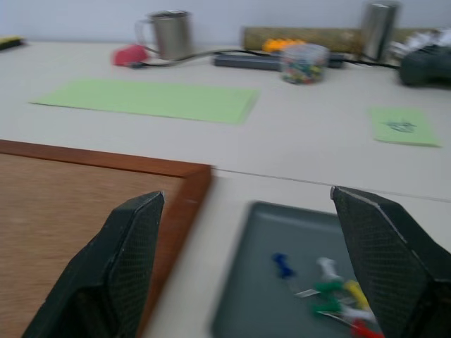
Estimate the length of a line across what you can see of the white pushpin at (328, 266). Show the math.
Actual size ≈ 1.4 cm
Opposite edges: (325, 257), (333, 280)
Apparent size = √((333 - 325)² + (280 - 257)²) = 24 px
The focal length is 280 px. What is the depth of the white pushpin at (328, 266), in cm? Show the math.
Depth = focal length · actual size / apparent size = 280 · 1.4 / 24 = 16.3 cm
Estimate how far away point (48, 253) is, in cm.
17.0
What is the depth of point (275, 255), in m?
0.167
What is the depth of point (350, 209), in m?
0.088
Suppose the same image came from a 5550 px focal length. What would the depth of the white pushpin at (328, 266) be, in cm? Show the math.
Depth = focal length · actual size / apparent size = 5550 · 1.4 / 24 = 323.7 cm
